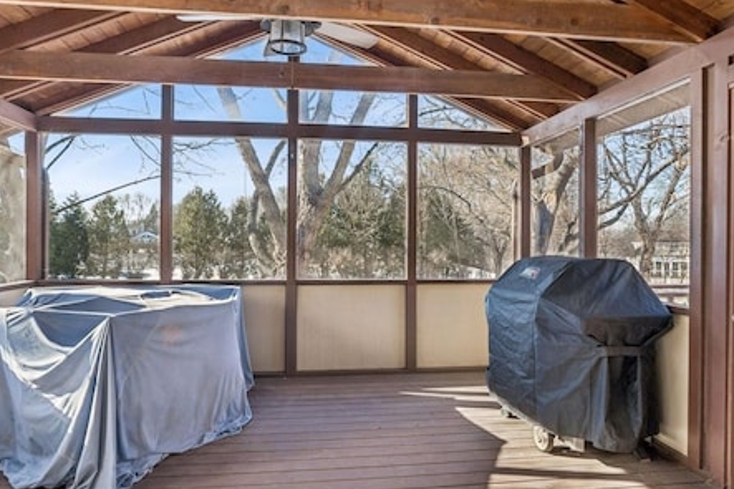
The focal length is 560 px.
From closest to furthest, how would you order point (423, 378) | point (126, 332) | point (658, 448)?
point (126, 332)
point (658, 448)
point (423, 378)

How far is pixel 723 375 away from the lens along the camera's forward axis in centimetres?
318

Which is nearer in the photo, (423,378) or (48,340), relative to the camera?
(48,340)

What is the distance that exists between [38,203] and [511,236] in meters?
4.94

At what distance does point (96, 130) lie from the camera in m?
5.64

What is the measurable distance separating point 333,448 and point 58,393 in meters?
1.72

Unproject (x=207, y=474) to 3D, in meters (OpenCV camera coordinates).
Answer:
(-0.94, 1.37, 3.24)

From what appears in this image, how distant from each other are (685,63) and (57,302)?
4519 millimetres

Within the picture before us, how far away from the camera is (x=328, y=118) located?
19.5ft

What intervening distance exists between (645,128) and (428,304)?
277cm

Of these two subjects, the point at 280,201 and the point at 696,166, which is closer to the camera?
the point at 696,166

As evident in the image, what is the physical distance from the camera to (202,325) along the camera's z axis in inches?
146

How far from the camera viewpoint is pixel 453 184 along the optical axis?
620 centimetres

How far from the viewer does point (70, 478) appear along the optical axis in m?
2.98

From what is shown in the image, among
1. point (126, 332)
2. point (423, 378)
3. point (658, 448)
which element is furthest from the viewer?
point (423, 378)

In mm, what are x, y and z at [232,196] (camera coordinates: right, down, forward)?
(-1403, -495, 5844)

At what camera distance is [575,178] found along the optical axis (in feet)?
17.4

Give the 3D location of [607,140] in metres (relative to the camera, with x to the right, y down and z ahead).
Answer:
(2.00, -0.86, 4.65)

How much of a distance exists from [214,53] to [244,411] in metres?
3.58

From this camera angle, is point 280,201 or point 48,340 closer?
point 48,340

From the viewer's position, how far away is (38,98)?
5.39 m

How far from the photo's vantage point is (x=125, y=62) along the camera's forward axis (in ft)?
15.2

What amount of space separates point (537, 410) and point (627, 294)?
0.96 metres
